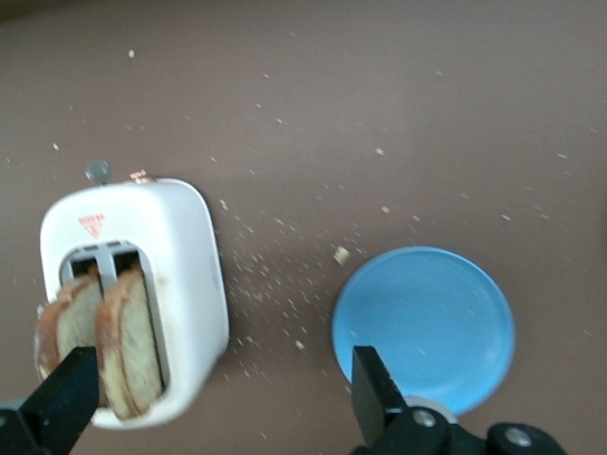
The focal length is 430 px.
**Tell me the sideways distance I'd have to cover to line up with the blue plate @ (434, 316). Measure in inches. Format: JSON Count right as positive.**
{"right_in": 8.7}

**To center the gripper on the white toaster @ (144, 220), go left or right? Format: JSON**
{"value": "left"}

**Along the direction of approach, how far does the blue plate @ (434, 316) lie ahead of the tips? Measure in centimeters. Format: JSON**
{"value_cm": 32.8}

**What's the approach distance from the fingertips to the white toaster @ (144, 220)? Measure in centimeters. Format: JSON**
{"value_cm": 21.9}

